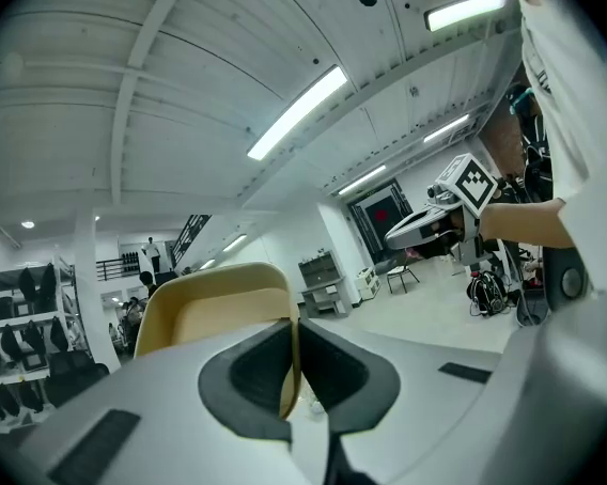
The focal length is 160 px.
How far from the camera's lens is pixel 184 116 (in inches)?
44.46

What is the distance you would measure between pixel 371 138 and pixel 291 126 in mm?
2233

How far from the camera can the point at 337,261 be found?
355.5cm

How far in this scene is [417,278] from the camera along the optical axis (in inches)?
128.34

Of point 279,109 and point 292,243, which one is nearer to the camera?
point 279,109

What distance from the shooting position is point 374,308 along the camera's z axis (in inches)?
115.08

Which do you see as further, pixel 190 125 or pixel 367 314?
pixel 367 314

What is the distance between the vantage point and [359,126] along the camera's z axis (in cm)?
236.0

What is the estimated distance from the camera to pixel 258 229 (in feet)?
15.380

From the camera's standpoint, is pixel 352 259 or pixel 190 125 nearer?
pixel 190 125

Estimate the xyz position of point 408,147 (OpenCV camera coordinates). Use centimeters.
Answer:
(289.1, -253.2, 361.9)

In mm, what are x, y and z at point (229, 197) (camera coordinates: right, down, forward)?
(-1457, -897, 2926)

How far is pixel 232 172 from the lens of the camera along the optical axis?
2309 millimetres

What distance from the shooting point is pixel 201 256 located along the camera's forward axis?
212.83 inches

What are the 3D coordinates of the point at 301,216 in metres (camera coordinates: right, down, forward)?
(-0.036, -0.644, 3.938)

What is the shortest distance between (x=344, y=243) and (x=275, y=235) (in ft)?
6.108

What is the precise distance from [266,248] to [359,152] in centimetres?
343.8

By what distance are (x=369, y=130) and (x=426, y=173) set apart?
3.201m

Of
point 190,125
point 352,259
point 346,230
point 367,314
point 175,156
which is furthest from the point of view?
point 346,230

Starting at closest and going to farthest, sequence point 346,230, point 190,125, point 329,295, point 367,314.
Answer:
point 190,125
point 367,314
point 329,295
point 346,230

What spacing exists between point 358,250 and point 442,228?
15.676 feet

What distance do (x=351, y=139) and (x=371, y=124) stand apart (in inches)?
17.94

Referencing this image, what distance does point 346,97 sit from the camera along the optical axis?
1699mm
